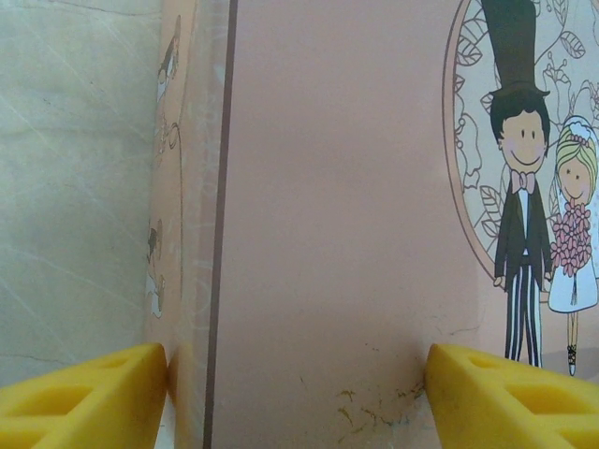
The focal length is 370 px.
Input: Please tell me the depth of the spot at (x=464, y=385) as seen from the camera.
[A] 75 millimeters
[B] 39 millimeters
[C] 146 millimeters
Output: A
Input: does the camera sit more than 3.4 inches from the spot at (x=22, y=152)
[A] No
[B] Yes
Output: B
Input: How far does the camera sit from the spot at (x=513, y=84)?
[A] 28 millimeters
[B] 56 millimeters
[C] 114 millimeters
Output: C
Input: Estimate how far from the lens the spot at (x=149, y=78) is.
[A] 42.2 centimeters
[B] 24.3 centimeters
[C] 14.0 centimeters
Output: C
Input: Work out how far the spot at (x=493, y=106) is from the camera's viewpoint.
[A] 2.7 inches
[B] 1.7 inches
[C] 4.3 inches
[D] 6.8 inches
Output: C
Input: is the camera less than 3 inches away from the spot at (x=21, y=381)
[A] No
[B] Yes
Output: A
